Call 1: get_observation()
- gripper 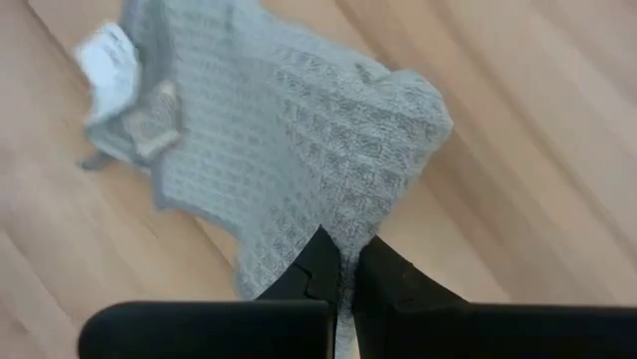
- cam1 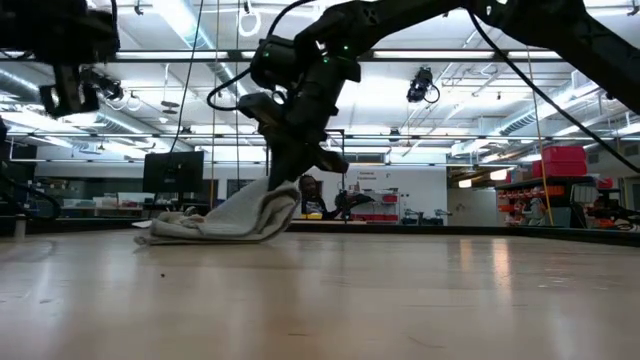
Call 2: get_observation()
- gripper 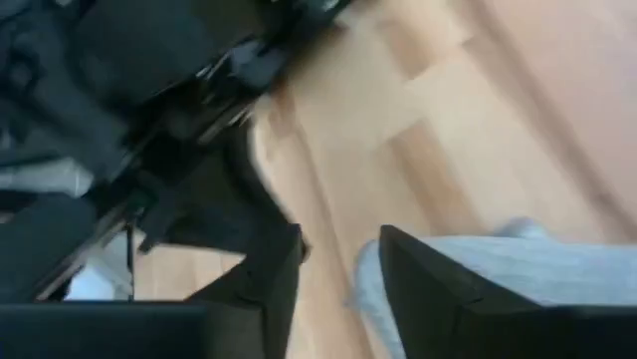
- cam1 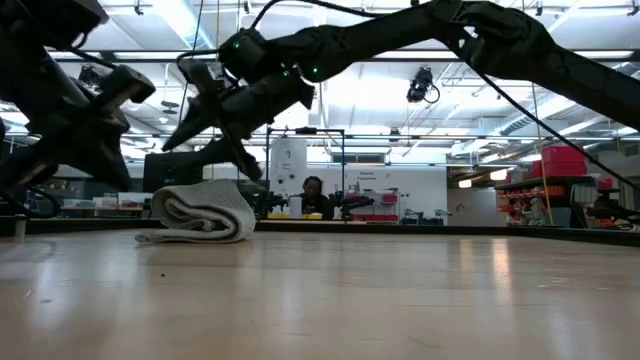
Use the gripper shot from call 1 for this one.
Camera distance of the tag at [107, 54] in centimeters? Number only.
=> 17.5
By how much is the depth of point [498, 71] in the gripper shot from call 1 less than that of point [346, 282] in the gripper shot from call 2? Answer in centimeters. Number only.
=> 7.5
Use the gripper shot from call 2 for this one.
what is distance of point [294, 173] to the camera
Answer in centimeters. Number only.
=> 27.1
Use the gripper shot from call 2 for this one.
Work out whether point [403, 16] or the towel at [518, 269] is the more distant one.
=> point [403, 16]
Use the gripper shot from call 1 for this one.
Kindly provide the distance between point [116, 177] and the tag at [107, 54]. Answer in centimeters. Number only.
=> 7.6
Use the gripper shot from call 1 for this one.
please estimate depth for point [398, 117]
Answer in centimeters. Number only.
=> 9.3
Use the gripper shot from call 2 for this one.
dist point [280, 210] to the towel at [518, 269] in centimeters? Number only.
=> 12.4
